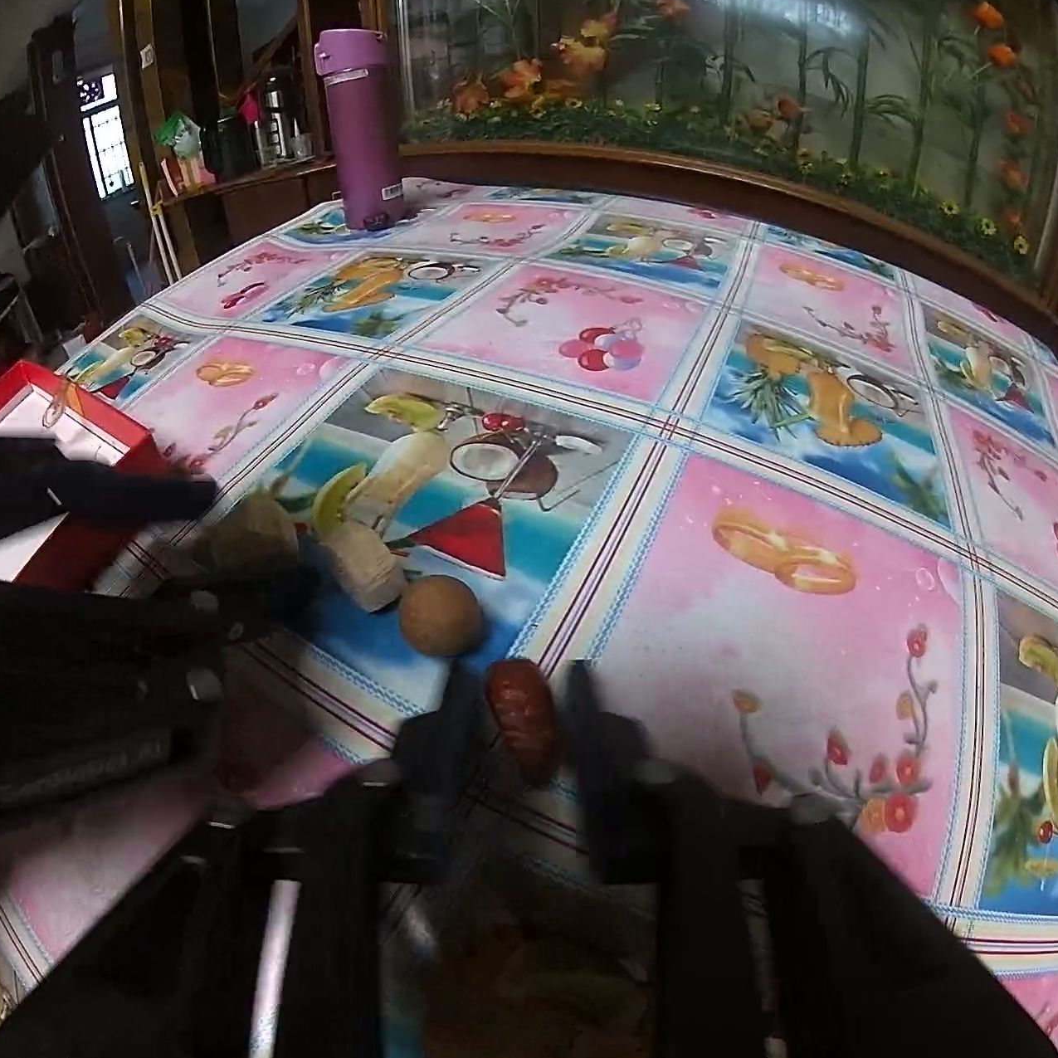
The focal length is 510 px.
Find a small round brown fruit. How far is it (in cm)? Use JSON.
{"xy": [441, 620], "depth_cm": 12.1}
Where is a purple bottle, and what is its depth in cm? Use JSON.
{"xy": [377, 170], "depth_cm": 37.4}
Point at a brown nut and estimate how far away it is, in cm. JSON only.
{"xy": [520, 699], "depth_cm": 11.2}
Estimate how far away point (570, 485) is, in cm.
17.4
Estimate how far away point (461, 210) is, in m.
0.423
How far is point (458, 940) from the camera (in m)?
0.088
